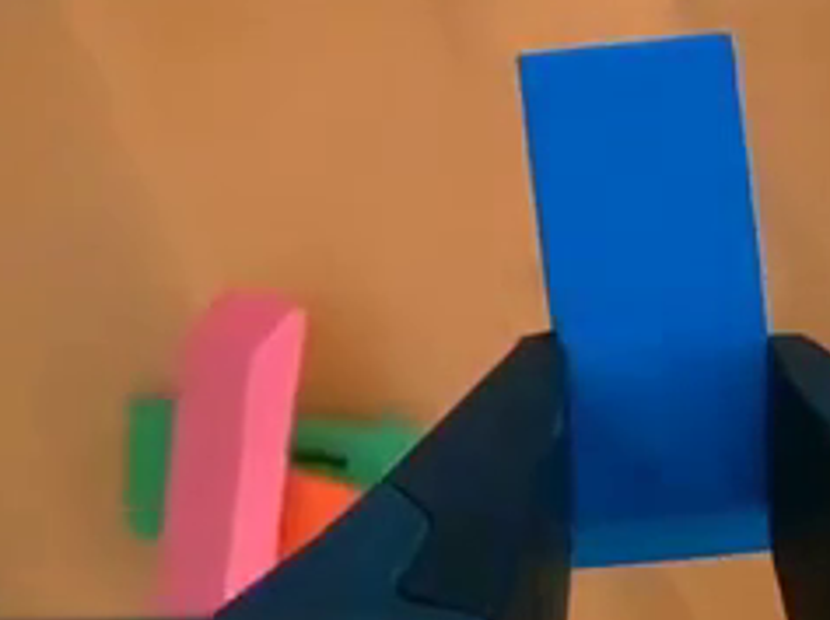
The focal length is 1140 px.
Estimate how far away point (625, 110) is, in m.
0.101
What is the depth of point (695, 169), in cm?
10.0
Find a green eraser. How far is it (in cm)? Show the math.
Position in the image: (148, 404)
Edges: (144, 537), (152, 397)
Span in the image = √((152 − 144)² + (537 − 397)²) = 140 px
Physical span ≈ 2.4 cm
Distance = focal length × physical span ÷ span in the image = 1140 × 2.4 ÷ 140 = 19.5 cm
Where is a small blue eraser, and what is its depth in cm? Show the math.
Position in the image: (639, 159)
Edges: (625, 42), (685, 554)
Span in the image = √((685 − 625)² + (554 − 42)²) = 516 px
Physical span ≈ 4.5 cm
Distance = focal length × physical span ÷ span in the image = 1140 × 4.5 ÷ 516 = 9.9 cm
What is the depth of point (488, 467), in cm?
7.7
